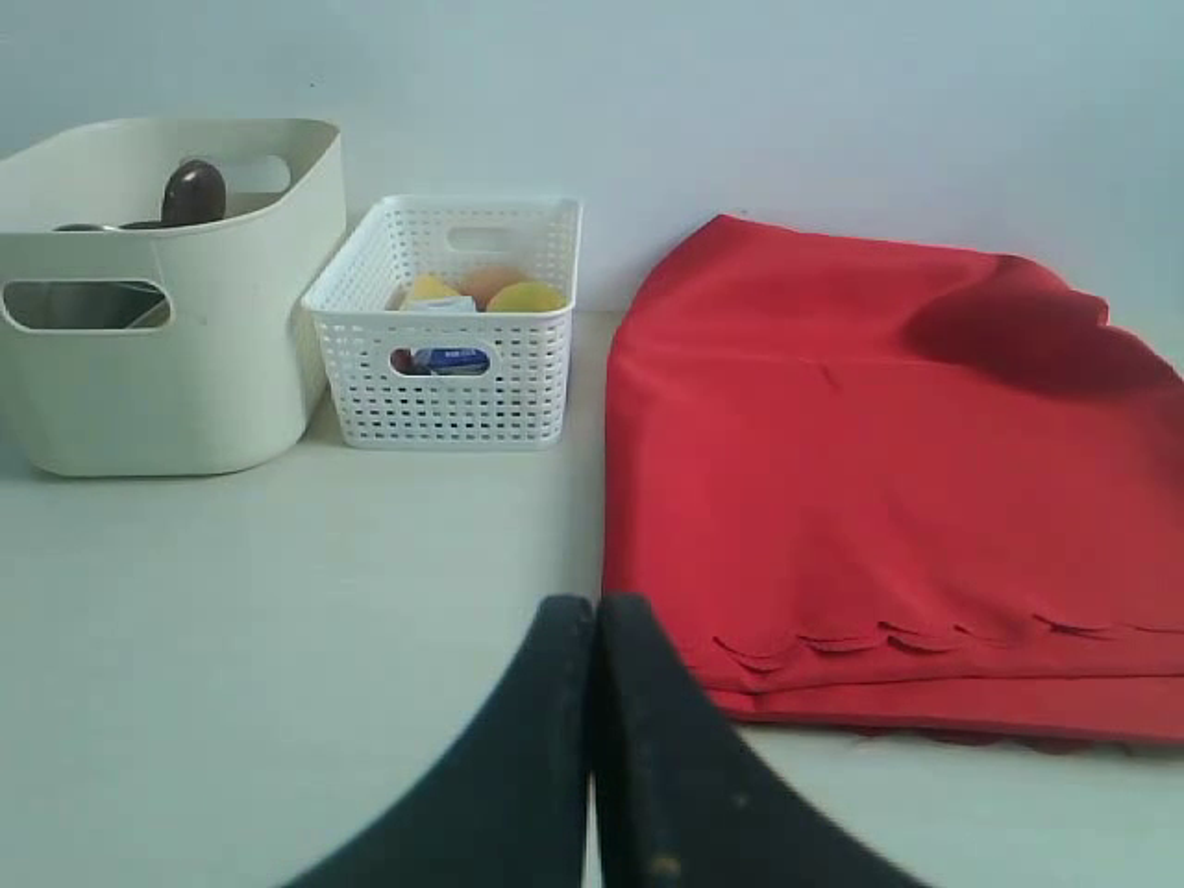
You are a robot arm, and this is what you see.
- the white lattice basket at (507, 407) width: 134mm
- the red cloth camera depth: 455mm
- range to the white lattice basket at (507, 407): 509mm
